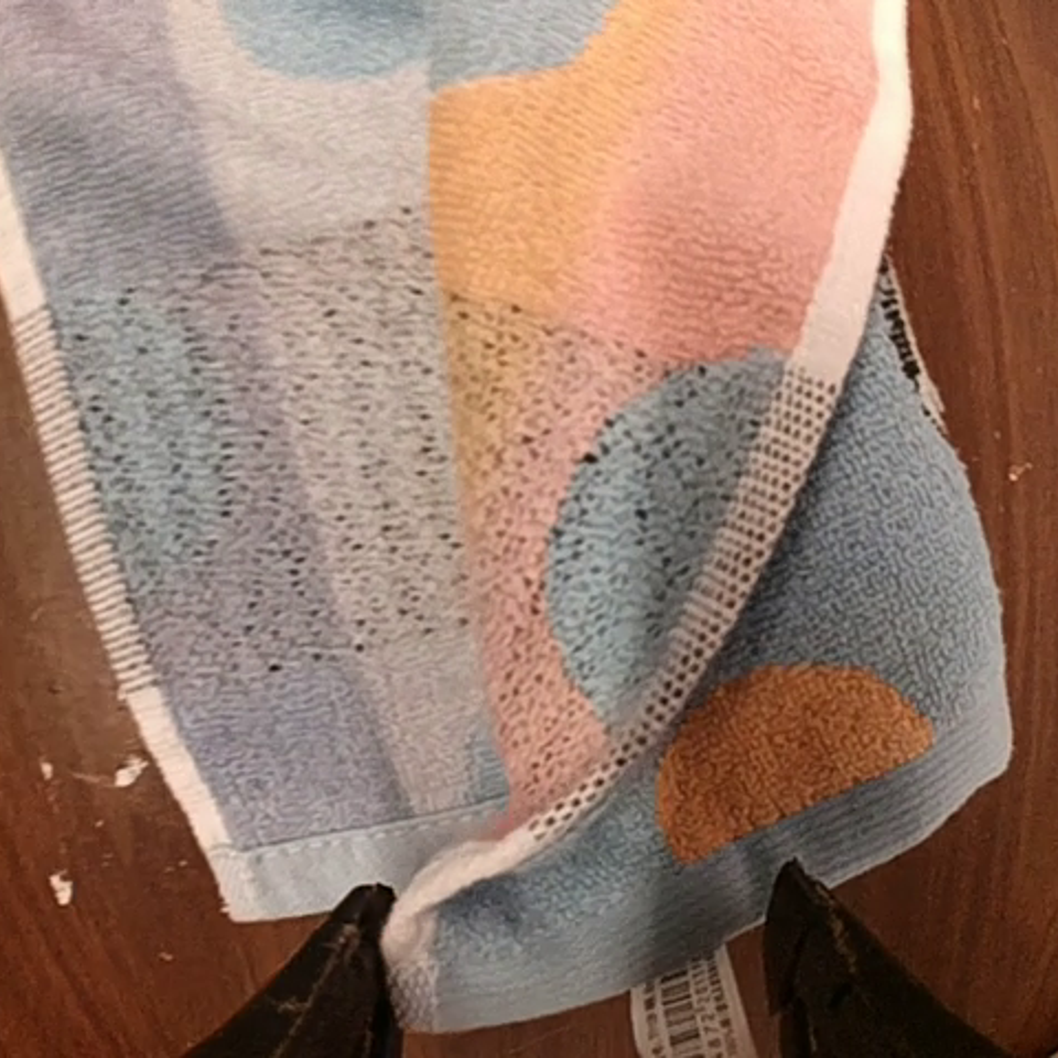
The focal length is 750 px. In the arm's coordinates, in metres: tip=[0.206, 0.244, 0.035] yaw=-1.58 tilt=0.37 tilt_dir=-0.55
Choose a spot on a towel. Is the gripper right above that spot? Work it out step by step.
Towel: at (525, 534)
Going straight down, the gripper lands at: (589, 924)
Gap right in the image ≈ -0.006 m
Gap up in the image ≈ 0.054 m
Image right, in the arm's axes = (cos(yaw), sin(yaw)) = (cos(-1.58), sin(-1.58)) = (-0.009, -1.000)
Image up, in the arm's axes = (-sin(yaw), cos(yaw)) = (1.000, -0.009)
Move = gap right · image right + gap up · image up = -0.006 · (-0.009, -1.000) + 0.054 · (1.000, -0.009) = (0.054, 0.006) m
Target = tip + move = (0.206, 0.244) + (0.054, 0.006) = (0.260, 0.250) m
Length of the move = √(0.054² + 0.006²) = 0.054 m
Lined up (within 0.02 m)? 0.054 ≥ 0.02, so no
